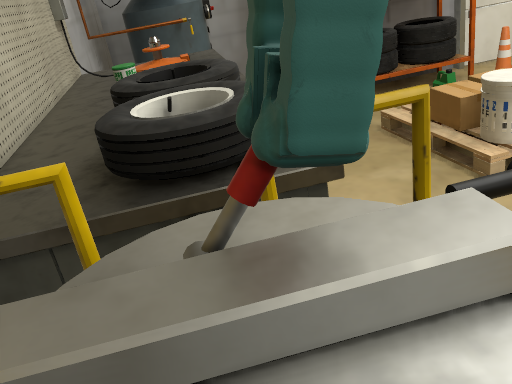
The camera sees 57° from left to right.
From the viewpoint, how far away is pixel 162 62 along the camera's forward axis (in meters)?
2.329

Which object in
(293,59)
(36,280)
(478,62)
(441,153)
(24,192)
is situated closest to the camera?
(293,59)

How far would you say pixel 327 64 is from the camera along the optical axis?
165 mm

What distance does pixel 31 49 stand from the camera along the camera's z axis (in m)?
1.742

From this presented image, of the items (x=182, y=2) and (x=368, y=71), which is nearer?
(x=368, y=71)

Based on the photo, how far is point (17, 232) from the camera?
832 millimetres

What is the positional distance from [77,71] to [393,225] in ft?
8.573

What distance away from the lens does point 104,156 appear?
3.299 feet

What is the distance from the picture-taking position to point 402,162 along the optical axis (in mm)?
3047

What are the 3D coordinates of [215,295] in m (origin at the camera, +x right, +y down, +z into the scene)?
(-0.016, 0.041, 0.185)

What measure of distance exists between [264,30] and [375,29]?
0.067 m

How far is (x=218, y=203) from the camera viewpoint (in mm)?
875

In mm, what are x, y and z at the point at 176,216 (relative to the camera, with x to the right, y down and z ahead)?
(-147, 45, 868)

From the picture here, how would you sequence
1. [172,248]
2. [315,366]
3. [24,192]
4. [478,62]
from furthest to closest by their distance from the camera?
[478,62], [24,192], [172,248], [315,366]

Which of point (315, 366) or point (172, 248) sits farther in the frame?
point (172, 248)

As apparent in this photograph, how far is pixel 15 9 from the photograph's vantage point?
65.34 inches

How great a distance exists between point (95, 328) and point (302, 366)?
0.081m

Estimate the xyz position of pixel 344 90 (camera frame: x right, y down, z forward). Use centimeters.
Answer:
(3.2, -3.7, 17.0)

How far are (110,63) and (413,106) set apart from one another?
4.109 meters

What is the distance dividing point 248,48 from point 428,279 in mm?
137

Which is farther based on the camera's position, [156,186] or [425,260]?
[156,186]

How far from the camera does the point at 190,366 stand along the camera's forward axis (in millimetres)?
178

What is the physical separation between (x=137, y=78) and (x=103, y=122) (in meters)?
0.509
